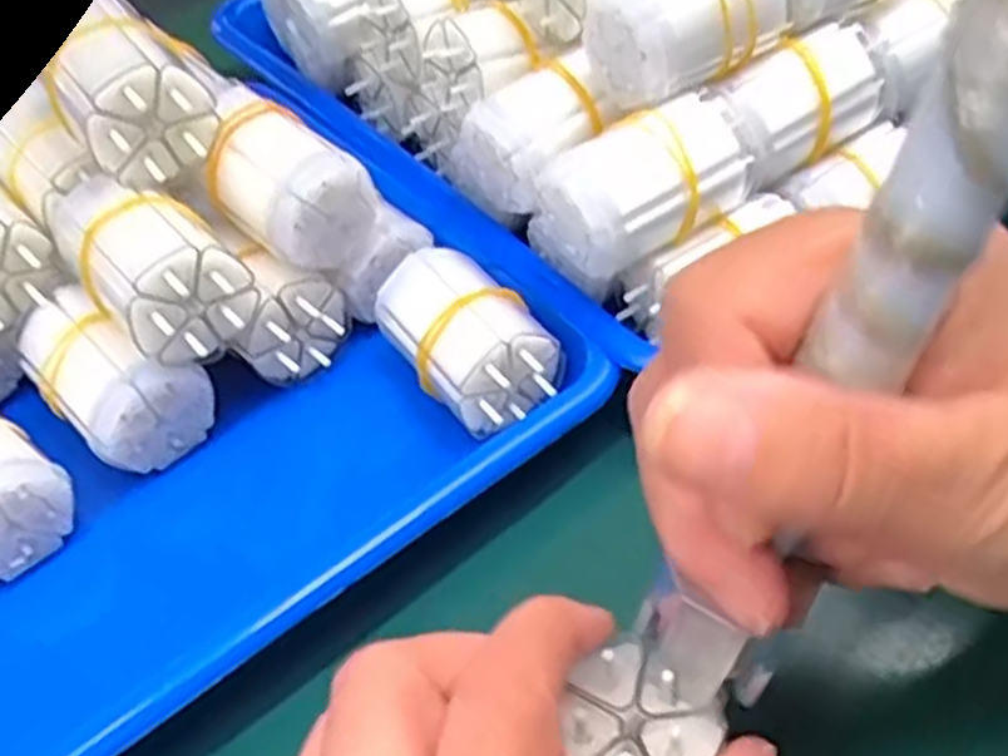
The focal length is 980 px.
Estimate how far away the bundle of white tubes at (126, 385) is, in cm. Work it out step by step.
Endpoints: (23, 326), (202, 442)
True span ≈ 6.8 cm
Span in pixels = sqrt((202 - 23)^2 + (442 - 326)^2) = 213 px
Distance from the camera = focal length * true span / span in pixels = 980 * 6.8 / 213 = 31.3 cm
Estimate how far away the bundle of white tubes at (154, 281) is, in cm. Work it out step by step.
Endpoints: (78, 184), (229, 347)
True span ≈ 6.7 cm
Span in pixels = sqrt((229 - 78)^2 + (347 - 184)^2) = 222 px
Distance from the camera = focal length * true span / span in pixels = 980 * 6.7 / 222 = 29.6 cm
